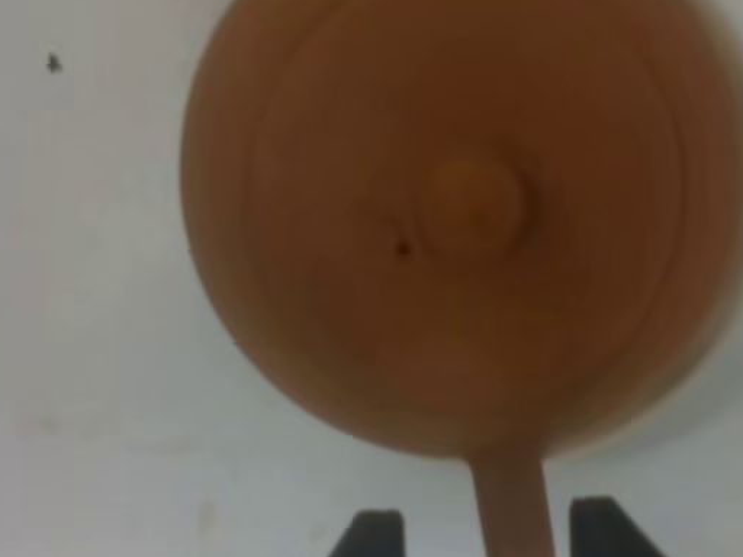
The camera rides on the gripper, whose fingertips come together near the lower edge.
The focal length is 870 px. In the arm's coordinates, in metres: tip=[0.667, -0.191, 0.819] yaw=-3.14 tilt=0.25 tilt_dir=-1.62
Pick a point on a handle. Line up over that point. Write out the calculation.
Handle: at (508, 475)
Going straight down, the gripper lands at: (460, 426)
Error right in the picture ≈ 0.010 m
Error up in the picture ≈ -0.012 m
Picture right, in the arm's axes = (cos(yaw), sin(yaw)) = (cos(-3.14), sin(-3.14)) = (-1.000, -0.002)
Picture up, in the arm's axes = (-sin(yaw), cos(yaw)) = (0.002, -1.000)
Move = error right * picture right + error up * picture up = 0.010 * (-1.000, -0.002) + (-0.012) * (0.002, -1.000) = (-0.010, 0.012) m
Target = tip + move = (0.667, -0.191) + (-0.010, 0.012) = (0.657, -0.179) m
Distance to move = sqrt((-0.010)^2 + 0.012^2) = 0.016 m
Lined up before moving (within 0.02 m)? 0.016 < 0.02, so yes
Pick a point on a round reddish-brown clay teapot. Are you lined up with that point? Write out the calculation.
Round reddish-brown clay teapot: at (411, 163)
Going straight down, the gripper lands at: (460, 426)
Error right in the picture ≈ -0.010 m
Error up in the picture ≈ 0.054 m
Picture right, in the arm's axes = (cos(yaw), sin(yaw)) = (cos(-3.14), sin(-3.14)) = (-1.000, -0.002)
Picture up, in the arm's axes = (-sin(yaw), cos(yaw)) = (0.002, -1.000)
Move = error right * picture right + error up * picture up = -0.010 * (-1.000, -0.002) + 0.054 * (0.002, -1.000) = (0.010, -0.054) m
Target = tip + move = (0.667, -0.191) + (0.010, -0.054) = (0.677, -0.245) m
Distance to move = sqrt(0.010^2 + (-0.054)^2) = 0.055 m
Lined up (within 0.02 m)? 0.055 >= 0.02, so no
